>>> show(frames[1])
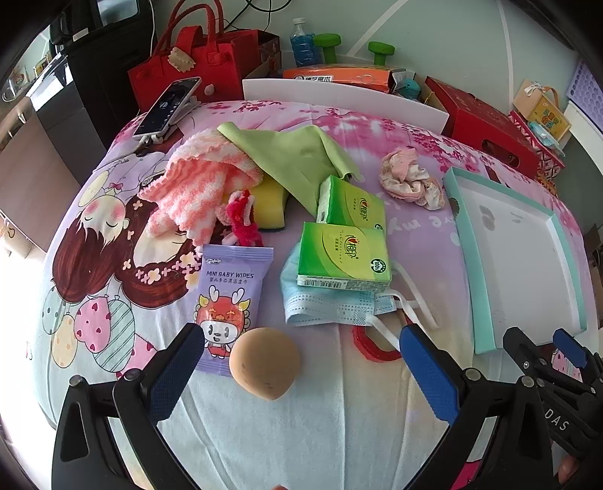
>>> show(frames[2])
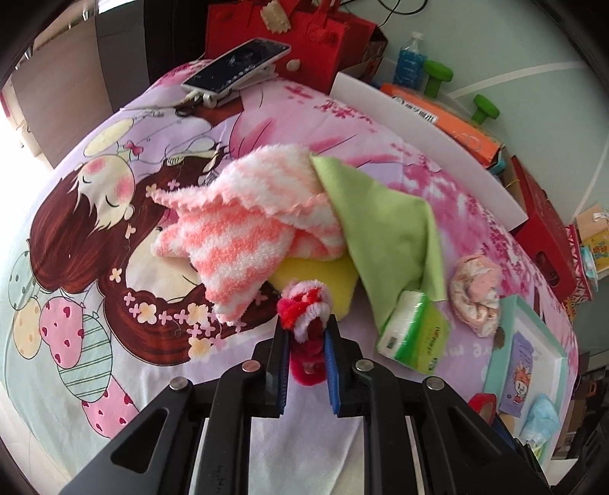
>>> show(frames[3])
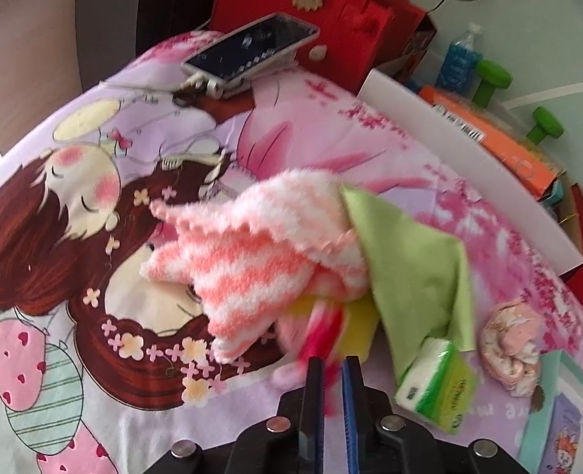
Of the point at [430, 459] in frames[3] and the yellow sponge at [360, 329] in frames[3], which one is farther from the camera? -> the yellow sponge at [360, 329] in frames[3]
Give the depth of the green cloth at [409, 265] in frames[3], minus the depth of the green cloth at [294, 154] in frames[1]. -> -29 mm
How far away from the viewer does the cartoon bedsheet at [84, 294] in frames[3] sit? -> about 163 mm
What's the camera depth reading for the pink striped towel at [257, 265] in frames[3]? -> about 148 mm
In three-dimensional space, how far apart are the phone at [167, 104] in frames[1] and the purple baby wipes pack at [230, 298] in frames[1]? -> about 381 mm
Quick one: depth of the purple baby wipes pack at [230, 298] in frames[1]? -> about 166 mm
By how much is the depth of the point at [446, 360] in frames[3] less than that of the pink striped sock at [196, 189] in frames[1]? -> 31 mm
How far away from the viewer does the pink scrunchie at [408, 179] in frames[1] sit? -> about 230 mm
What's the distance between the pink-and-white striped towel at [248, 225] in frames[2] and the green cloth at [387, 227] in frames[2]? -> about 89 mm
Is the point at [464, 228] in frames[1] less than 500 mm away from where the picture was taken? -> yes
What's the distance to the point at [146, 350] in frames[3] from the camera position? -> about 156 mm
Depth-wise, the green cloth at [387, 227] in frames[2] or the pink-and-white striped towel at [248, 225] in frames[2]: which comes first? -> the pink-and-white striped towel
